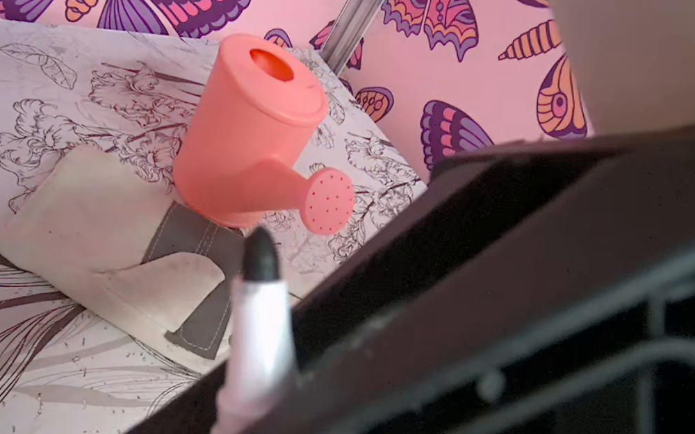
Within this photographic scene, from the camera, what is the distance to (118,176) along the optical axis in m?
0.364

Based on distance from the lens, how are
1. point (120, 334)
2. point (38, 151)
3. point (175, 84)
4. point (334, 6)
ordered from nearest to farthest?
1. point (120, 334)
2. point (38, 151)
3. point (175, 84)
4. point (334, 6)

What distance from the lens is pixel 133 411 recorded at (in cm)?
26.2

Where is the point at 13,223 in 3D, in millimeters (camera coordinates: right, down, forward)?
(-223, 3, 286)

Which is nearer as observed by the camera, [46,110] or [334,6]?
[46,110]

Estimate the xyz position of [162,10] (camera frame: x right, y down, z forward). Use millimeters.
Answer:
(-214, -217, 543)

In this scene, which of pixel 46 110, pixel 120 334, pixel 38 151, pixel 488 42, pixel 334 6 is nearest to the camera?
pixel 120 334

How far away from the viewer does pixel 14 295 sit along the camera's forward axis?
0.265 metres

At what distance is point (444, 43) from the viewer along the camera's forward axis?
70.6cm

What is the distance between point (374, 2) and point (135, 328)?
60.2 centimetres

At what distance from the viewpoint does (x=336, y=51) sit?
0.782 m

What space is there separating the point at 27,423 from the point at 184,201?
0.218m

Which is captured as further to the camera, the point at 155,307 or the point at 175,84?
the point at 175,84

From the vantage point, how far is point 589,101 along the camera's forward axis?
0.095m

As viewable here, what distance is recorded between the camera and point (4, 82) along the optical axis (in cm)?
36.9

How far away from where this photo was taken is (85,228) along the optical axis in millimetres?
311

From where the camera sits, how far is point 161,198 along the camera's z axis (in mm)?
379

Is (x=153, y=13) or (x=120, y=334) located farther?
(x=153, y=13)

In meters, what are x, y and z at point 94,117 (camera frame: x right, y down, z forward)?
(-0.227, -0.083, 0.404)

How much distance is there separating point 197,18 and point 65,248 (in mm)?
375

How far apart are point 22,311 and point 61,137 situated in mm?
162

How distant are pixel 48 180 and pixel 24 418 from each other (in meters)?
0.160

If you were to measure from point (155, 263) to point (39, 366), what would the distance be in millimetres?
106
